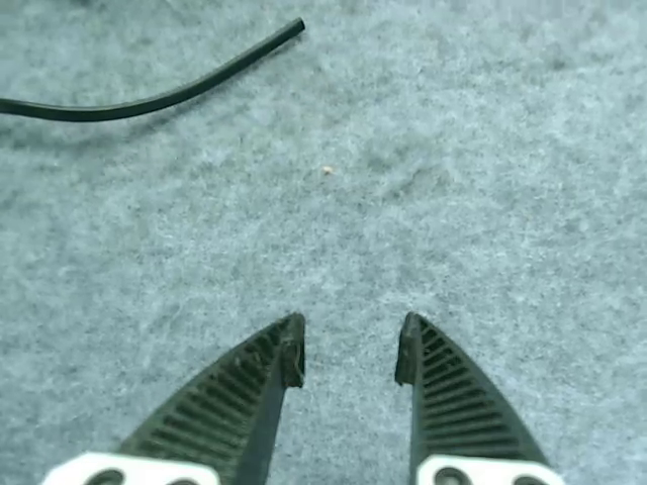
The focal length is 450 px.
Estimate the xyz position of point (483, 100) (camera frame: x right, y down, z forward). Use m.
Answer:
(0.056, -0.053, 0.171)

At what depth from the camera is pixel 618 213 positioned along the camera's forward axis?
0.163 metres

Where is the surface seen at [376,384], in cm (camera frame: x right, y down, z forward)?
(1.4, 4.7, 15.3)

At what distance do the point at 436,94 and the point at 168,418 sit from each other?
0.142 metres

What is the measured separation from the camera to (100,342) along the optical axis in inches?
6.05

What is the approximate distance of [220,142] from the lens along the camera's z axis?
167mm

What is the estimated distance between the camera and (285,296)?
15.7cm

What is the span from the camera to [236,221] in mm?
161

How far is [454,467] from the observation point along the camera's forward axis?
0.244ft

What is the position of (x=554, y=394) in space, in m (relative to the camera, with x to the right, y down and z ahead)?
(0.073, 0.050, 0.152)

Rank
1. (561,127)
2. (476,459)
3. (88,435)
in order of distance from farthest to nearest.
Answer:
1. (561,127)
2. (88,435)
3. (476,459)

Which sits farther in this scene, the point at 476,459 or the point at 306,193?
the point at 306,193

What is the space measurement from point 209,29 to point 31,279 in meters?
0.111

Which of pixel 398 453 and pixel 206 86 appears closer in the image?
pixel 398 453

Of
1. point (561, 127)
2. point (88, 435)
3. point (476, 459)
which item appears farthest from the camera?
point (561, 127)

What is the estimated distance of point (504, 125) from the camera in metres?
0.169

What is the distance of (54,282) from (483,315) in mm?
147

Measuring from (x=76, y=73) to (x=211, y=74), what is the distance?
2.00 inches

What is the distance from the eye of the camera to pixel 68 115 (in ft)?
0.533

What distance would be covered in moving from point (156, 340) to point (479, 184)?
0.408 ft

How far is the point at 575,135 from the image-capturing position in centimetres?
16.8

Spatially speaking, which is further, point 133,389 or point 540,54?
point 540,54

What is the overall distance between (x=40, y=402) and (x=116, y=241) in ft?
0.189
